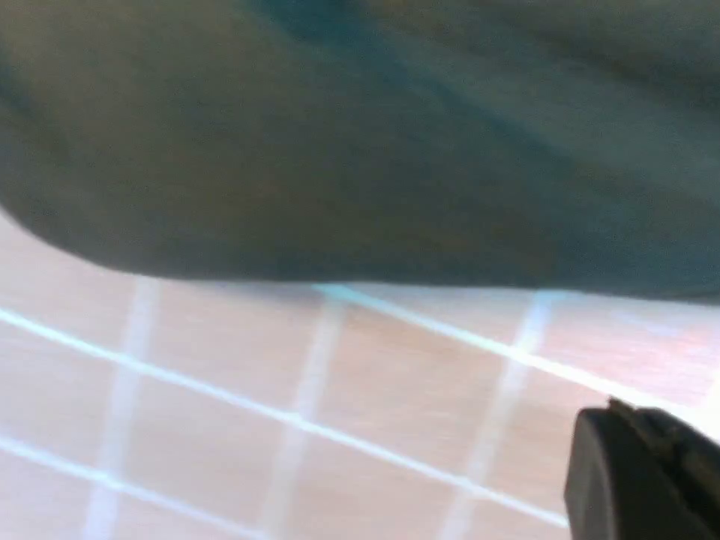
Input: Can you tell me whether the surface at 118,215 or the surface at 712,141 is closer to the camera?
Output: the surface at 712,141
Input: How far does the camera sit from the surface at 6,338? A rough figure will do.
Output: 8 inches
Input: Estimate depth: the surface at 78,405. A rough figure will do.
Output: 8 inches
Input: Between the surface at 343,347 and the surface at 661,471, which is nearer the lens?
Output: the surface at 661,471
